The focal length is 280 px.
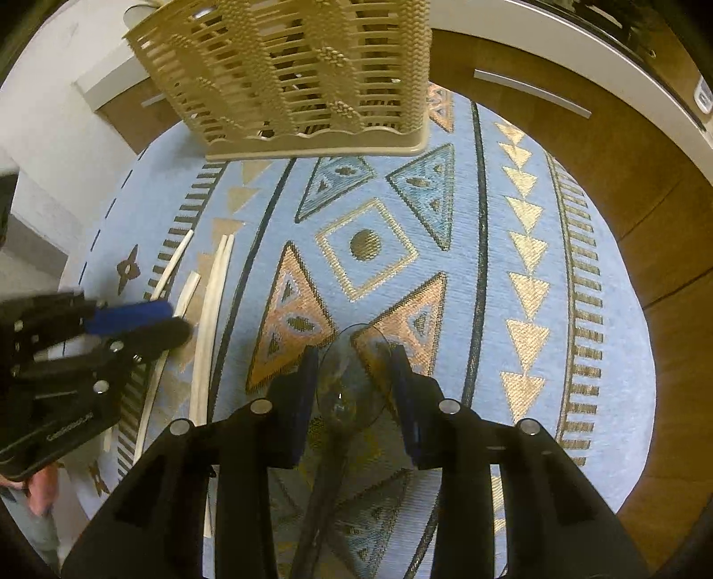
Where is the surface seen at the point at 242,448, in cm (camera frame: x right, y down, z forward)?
(-3.0, 4.3, 6.0)

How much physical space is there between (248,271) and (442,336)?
0.12 meters

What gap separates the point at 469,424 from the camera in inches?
2.77

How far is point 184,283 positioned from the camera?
15.9 cm

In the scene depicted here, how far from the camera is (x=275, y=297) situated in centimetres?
14.7

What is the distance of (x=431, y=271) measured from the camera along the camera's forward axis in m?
0.14

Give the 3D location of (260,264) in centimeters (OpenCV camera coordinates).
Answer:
(-5.6, -1.5, 15.5)

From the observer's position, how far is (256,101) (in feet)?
0.44

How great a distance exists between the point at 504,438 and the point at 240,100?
0.21 m

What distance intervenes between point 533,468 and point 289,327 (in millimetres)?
125

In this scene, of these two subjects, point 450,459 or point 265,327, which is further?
point 265,327

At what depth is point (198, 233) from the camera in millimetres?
171

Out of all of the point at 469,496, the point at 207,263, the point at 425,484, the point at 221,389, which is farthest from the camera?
the point at 207,263

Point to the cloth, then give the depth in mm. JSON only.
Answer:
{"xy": [513, 267], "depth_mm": 136}

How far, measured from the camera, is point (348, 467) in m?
0.11

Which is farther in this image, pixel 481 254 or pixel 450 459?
pixel 481 254

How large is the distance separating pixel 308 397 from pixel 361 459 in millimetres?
55

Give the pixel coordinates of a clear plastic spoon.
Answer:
(352, 379)

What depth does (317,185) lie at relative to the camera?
0.17m
